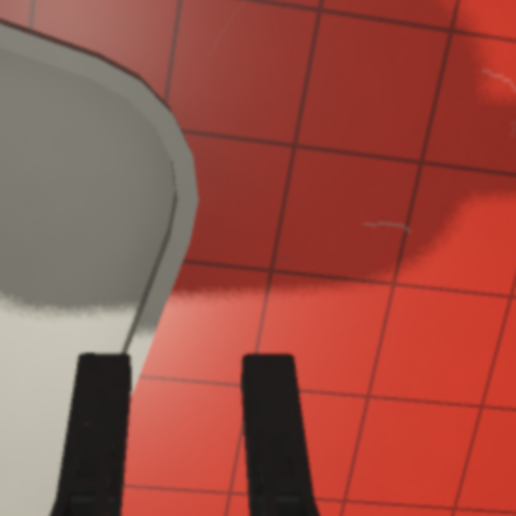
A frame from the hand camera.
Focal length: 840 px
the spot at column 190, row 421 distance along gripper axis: 1.3 inches.
